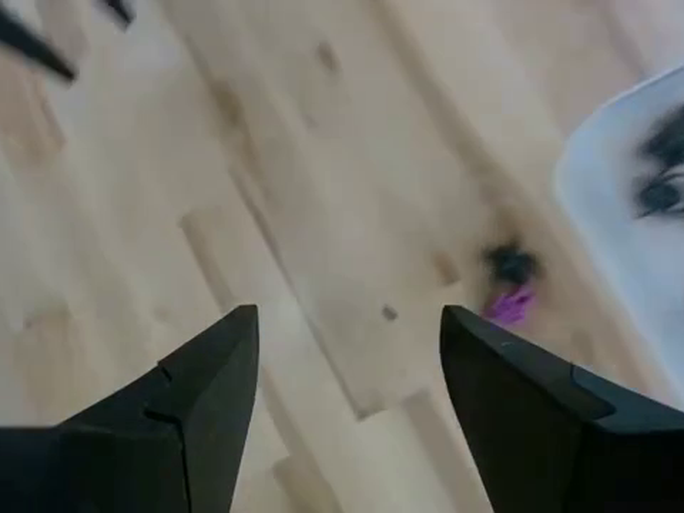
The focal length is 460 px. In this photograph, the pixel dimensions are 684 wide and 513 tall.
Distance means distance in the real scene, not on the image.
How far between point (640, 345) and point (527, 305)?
62mm

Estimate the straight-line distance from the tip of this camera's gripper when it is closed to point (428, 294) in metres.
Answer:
0.159

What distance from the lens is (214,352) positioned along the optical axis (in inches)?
3.08

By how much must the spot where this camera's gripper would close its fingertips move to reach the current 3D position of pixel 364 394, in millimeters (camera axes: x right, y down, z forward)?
(8, 59, 152)

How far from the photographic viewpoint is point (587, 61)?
0.865ft

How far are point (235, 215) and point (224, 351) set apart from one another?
205 millimetres

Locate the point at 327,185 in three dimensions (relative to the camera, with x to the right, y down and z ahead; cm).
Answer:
(-0.9, -4.1, 27.2)

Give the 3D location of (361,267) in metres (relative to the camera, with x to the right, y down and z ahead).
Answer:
(0.010, 0.006, 0.267)

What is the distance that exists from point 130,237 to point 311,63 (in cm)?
15.4

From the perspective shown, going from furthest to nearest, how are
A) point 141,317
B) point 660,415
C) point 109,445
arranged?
point 141,317 > point 660,415 > point 109,445

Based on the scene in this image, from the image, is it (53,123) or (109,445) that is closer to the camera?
(109,445)

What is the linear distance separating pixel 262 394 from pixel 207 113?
17.3 centimetres

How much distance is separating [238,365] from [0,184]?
301 millimetres

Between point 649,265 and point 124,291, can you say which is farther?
point 124,291

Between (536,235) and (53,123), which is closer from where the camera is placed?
(536,235)

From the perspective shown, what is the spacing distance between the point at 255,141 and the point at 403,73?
0.315 feet

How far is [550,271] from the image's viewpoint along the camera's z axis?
0.844 feet

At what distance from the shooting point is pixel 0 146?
0.293 meters

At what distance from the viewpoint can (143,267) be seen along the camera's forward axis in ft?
0.913

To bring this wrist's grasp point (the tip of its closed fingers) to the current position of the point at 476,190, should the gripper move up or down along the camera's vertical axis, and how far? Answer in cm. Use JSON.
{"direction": "up", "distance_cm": 5.5}

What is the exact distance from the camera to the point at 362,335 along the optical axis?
0.866ft

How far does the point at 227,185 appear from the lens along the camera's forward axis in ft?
0.909

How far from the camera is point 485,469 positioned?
0.291 feet

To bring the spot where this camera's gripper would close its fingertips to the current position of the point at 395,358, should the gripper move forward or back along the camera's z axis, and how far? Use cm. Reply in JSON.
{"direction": "forward", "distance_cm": 15.2}

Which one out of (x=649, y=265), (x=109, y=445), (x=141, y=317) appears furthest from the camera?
(x=141, y=317)

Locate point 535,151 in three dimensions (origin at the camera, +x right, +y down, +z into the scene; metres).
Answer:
(0.106, -0.058, 0.263)

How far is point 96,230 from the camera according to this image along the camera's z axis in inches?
11.12
